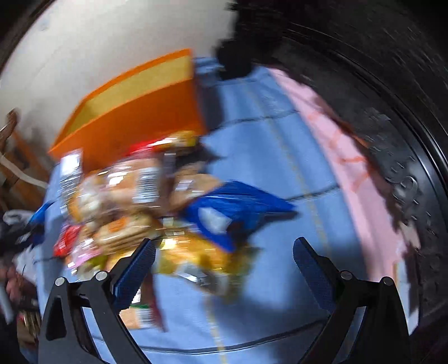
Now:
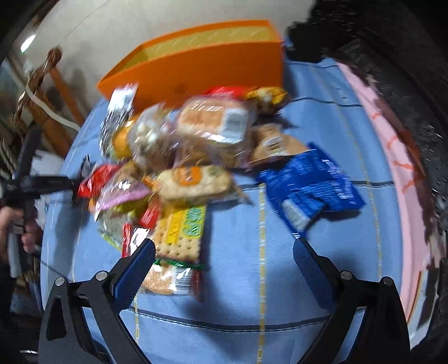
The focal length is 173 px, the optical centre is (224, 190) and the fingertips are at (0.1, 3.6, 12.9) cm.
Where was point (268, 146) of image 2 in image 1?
[184, 190]
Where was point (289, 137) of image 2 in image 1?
[204, 176]
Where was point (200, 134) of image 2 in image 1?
[124, 198]
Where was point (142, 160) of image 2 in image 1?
[92, 224]
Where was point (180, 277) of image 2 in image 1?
[142, 314]
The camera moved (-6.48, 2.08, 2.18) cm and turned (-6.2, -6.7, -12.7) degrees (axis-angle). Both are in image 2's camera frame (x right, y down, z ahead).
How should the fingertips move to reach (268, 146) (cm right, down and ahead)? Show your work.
In image 1: (184, 190)
Lens distortion: small
With the camera's turn undone = (184, 190) rotated by (6.2, 6.7, 12.7) degrees = (207, 165)
Disparity in x = 207 - 268 = -61 px
Pixels from centre = 207 - 224 = -17 px
Depth = (focal length * move right - pixels from centre * move ahead) / disparity = (173 * (-6.48) - (-17) * 2.18) / (-61) = (-1121.04 - (-37.06)) / (-61) = -1083.98 / (-61) = 17.8 cm
Right of the camera ~ 4.7 cm
Down from the camera ~ -4.7 cm
Offset = (right, down, depth) - fingertips = (4.7, -4.7, 17.8) - (0.1, 3.6, 12.9) = (4.6, -8.3, 4.9) cm
Is that point where the fingertips would close? no
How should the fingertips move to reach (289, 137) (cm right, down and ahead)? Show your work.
In image 1: (204, 176)
Lens distortion: too large to triangulate
Depth ~ 17.3 cm
Right of the camera ~ 7.1 cm
Down from the camera ~ -5.7 cm
Offset = (right, down, depth) - fingertips = (7.1, -5.7, 17.3) - (0.1, 3.6, 12.9) = (7.0, -9.3, 4.4) cm
Is that point where the fingertips would close? no
